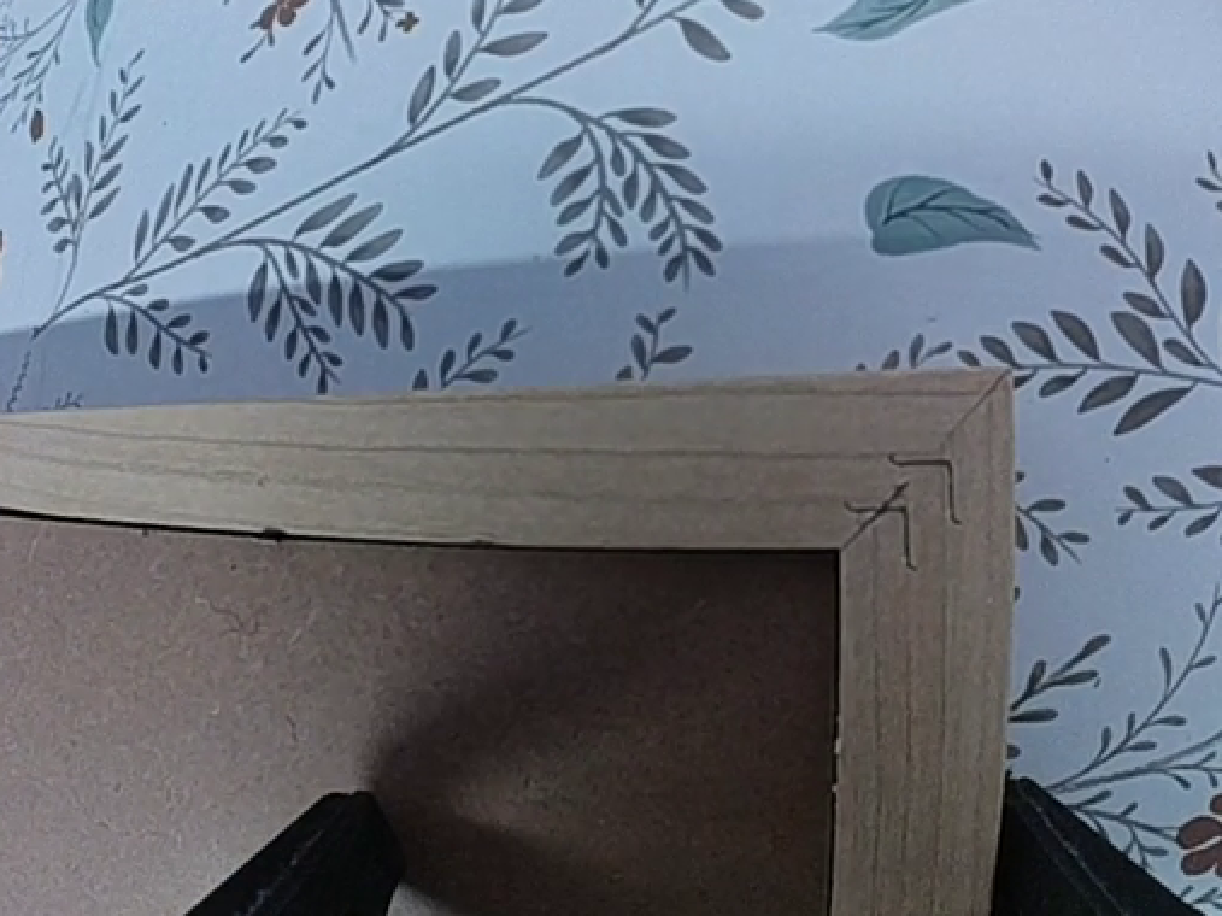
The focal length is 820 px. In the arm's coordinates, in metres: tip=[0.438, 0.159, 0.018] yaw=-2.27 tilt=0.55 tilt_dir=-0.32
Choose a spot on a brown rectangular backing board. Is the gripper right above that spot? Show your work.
Brown rectangular backing board: at (591, 736)
Where the gripper would land: (678, 841)
Gap right in the picture ≈ -0.009 m
Gap up in the picture ≈ 0.016 m
Picture right, in the arm's axes = (cos(yaw), sin(yaw)) = (cos(-2.27), sin(-2.27)) = (-0.644, -0.765)
Picture up, in the arm's axes = (-sin(yaw), cos(yaw)) = (0.765, -0.644)
Move = gap right × picture right + gap up × picture up = -0.009 × (-0.644, -0.765) + 0.016 × (0.765, -0.644) = (0.018, -0.003) m
New position = tip + move = (0.438, 0.159) + (0.018, -0.003) = (0.456, 0.156) m
Distance to move = √(0.018² + (-0.003)²) = 0.018 m
Lined up (within 0.02 m)? 0.018 < 0.02, so yes
